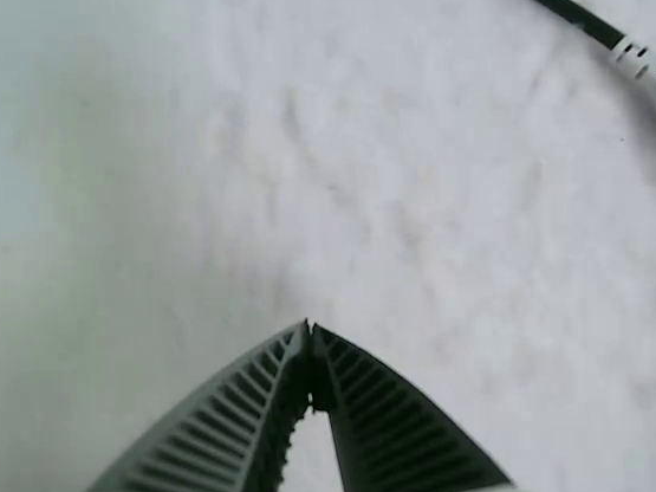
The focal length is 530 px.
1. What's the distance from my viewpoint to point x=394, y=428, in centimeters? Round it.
about 9 cm
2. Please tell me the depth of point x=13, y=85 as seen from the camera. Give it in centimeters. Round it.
about 20 cm
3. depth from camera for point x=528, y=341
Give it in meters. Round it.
about 0.15 m
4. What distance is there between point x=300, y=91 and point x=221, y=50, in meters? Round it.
about 0.03 m
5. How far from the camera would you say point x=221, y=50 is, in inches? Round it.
about 7 in
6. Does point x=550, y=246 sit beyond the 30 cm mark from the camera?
nope
